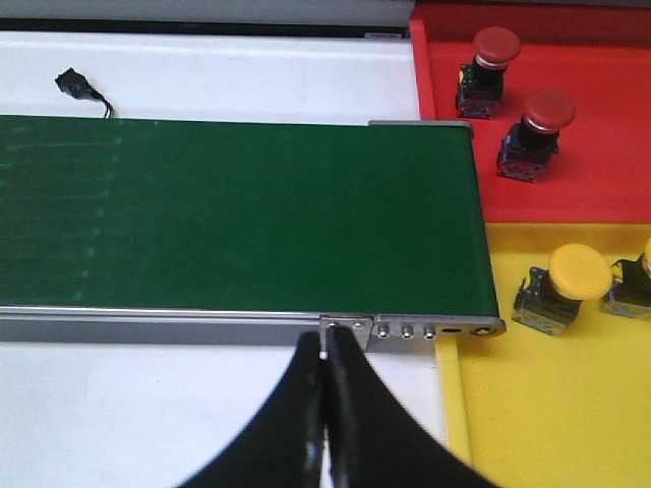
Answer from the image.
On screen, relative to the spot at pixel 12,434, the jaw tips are higher.
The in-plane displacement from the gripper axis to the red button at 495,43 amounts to 14 centimetres to the right and 7 centimetres up.
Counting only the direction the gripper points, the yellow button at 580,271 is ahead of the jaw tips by 17 centimetres.
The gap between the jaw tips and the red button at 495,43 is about 36 centimetres.
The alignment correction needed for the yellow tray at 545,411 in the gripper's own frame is 15 centimetres to the right and 16 centimetres down.
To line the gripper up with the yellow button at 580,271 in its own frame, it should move 15 centimetres to the right and 6 centimetres down.
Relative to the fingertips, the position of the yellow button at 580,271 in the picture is higher.
